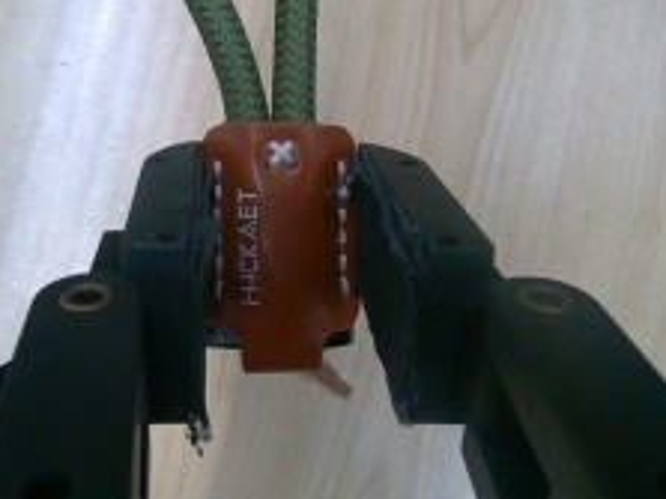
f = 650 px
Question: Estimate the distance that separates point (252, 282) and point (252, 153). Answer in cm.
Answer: 2cm

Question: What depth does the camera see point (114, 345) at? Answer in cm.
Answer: 7cm

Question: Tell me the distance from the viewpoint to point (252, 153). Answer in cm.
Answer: 9cm

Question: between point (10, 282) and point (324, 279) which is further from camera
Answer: point (10, 282)

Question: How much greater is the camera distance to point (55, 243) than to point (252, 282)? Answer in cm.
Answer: 10cm

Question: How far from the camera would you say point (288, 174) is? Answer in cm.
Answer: 9cm

